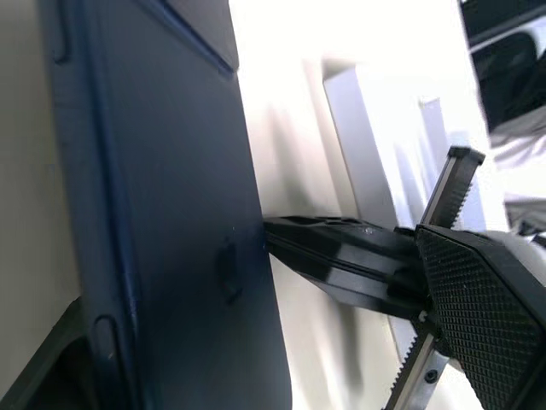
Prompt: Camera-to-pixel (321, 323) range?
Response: 151 millimeters.

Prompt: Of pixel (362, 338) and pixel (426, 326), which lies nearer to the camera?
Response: Pixel (426, 326).

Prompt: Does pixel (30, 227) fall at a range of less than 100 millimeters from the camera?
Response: Yes.

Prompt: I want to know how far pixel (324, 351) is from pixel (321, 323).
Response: 12 millimeters.

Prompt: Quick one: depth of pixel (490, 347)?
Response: 65 millimeters.

